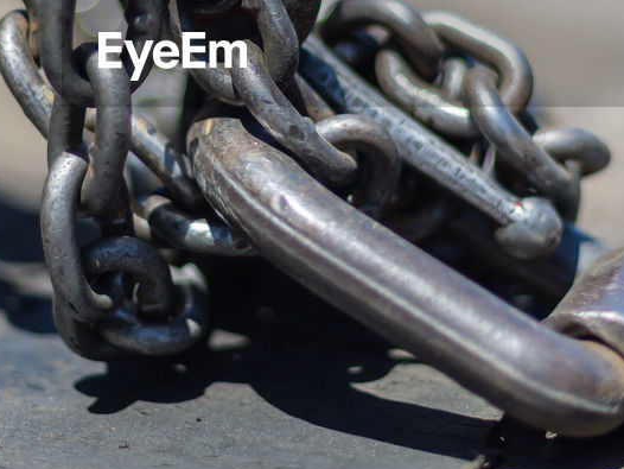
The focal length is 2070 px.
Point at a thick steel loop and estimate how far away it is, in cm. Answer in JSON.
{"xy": [408, 291], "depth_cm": 48.6}
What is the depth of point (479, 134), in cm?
55.4
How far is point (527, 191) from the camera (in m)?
0.561
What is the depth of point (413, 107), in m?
0.558
